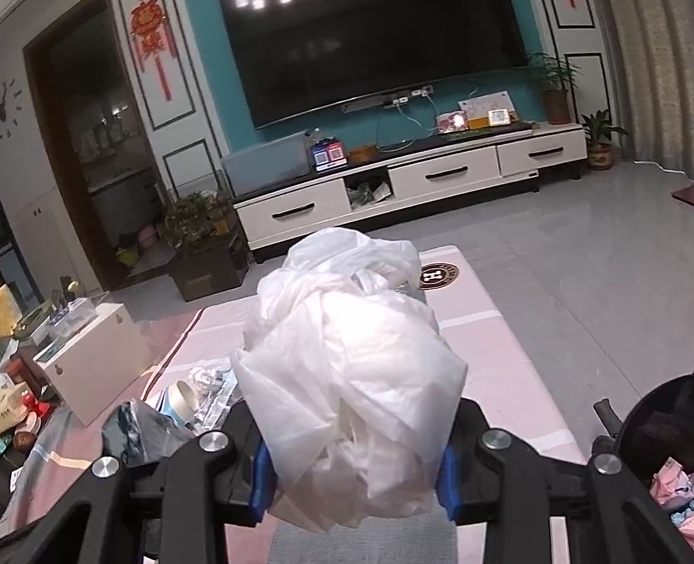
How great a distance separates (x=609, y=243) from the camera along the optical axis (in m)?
1.266

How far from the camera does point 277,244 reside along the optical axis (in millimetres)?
2111

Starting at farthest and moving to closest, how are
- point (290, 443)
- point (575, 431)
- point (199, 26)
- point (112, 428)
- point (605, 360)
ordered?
point (199, 26), point (605, 360), point (575, 431), point (112, 428), point (290, 443)

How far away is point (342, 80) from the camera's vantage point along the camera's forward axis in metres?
1.945

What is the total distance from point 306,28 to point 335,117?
57.1 centimetres

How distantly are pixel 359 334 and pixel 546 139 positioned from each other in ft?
7.309

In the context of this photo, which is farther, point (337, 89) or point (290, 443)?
point (337, 89)

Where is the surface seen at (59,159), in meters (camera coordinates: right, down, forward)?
(-2.266, -0.935, 2.244)

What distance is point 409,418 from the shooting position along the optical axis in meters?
0.077

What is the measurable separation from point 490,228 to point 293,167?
108.0cm

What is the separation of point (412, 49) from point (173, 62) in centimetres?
145.1

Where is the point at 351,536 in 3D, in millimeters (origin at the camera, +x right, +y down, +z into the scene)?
(2, 205, 258)

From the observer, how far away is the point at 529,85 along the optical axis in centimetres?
193.2

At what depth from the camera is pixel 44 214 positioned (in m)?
2.312

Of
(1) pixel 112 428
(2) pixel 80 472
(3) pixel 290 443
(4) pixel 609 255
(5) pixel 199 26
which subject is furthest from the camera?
(5) pixel 199 26

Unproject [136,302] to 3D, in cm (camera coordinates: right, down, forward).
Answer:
(-143.8, 14.7, 231.6)

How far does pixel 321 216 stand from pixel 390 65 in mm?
962

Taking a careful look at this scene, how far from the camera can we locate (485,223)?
1761mm

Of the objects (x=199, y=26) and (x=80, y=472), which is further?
(x=199, y=26)

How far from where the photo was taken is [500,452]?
0.232 ft

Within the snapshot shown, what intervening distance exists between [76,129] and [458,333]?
3479 millimetres

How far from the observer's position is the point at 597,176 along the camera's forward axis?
192.3 centimetres
